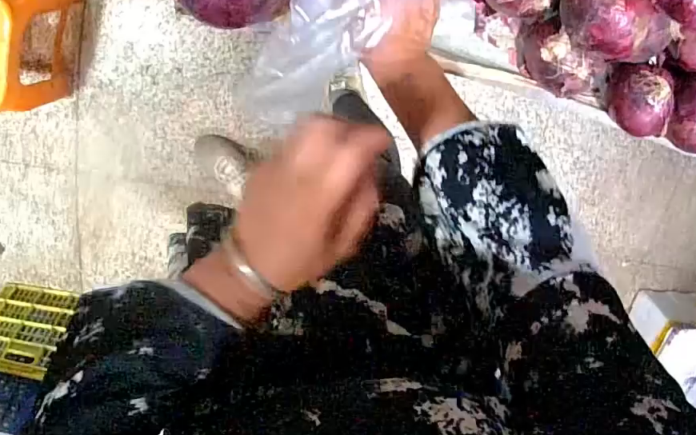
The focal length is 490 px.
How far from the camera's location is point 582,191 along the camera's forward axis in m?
1.355

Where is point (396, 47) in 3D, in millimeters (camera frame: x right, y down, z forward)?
(40, -135, 374)

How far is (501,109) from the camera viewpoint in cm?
120.7

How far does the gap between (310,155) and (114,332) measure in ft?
0.653

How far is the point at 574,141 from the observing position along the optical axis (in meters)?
1.271

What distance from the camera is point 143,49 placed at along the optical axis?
1040 mm

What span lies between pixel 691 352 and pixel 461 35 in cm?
158.3

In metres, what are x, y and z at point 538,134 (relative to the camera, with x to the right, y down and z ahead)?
(0.513, -0.224, 1.249)

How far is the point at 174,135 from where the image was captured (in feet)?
3.732

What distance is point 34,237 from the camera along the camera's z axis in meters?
1.226

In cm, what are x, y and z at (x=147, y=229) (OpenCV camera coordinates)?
(-53.2, 2.9, 123.7)

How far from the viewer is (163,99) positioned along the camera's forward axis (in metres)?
1.103

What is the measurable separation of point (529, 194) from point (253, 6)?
10.05 inches

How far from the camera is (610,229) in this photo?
1.419m

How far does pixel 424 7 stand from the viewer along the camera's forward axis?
0.389m
